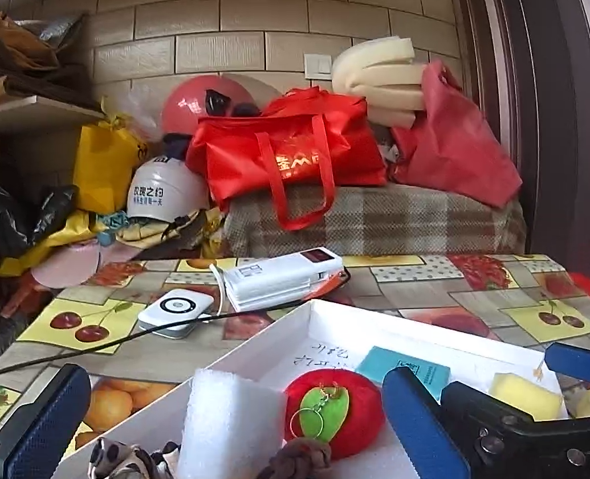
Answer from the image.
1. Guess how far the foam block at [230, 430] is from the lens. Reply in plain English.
About 119 mm.
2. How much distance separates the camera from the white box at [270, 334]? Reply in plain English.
Somewhere near 285 mm.
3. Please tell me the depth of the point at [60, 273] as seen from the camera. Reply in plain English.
I'd say 688 mm.
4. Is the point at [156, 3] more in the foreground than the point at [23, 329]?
No.
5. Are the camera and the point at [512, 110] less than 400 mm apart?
No.
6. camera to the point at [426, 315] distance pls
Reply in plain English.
It's 412 mm away.
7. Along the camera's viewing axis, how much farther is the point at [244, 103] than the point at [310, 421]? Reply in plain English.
638 mm, approximately.
